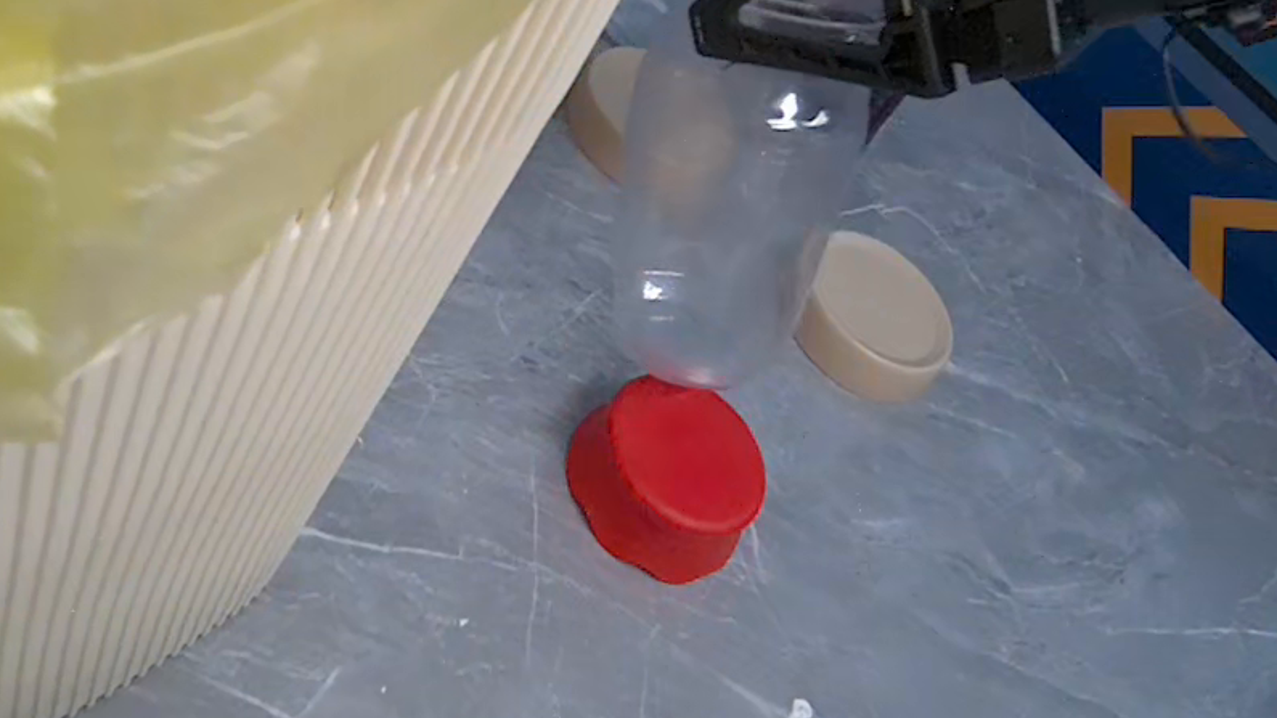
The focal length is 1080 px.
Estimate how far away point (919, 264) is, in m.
0.558
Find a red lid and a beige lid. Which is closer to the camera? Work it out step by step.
Red lid: at (665, 466), depth ≈ 38.3 cm
Beige lid: at (879, 318), depth ≈ 48.8 cm
Compare the depths: 38.3 < 48.8
Closer: red lid
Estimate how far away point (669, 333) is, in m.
0.431
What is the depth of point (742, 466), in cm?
39.4
